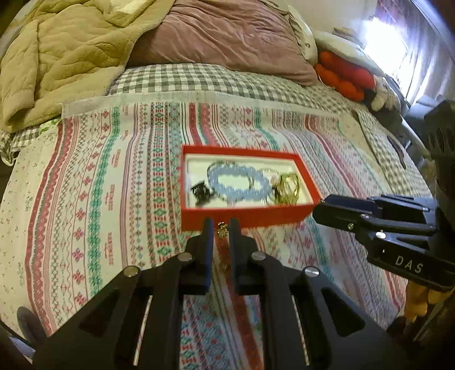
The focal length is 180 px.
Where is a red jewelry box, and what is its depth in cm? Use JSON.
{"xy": [272, 215], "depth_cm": 19.9}
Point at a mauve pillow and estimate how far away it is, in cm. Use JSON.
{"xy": [245, 35], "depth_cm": 49.1}
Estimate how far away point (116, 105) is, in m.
0.283
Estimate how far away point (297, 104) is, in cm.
43.6
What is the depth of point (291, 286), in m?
0.066
